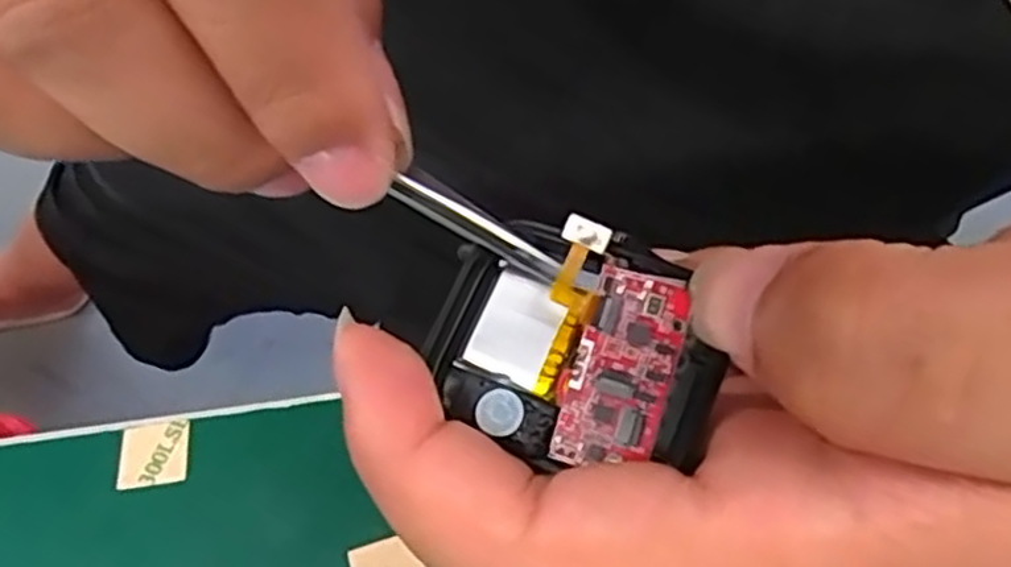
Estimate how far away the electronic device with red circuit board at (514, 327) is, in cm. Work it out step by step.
Edges: (422, 354), (726, 354)
True size ≈ 4.6 cm
Size in pixels = 726 - 422 = 304 px
Focal length ≈ 870 px
Distance = focal length · true size / size in pixels = 870 · 4.6 / 304 = 13.2 cm
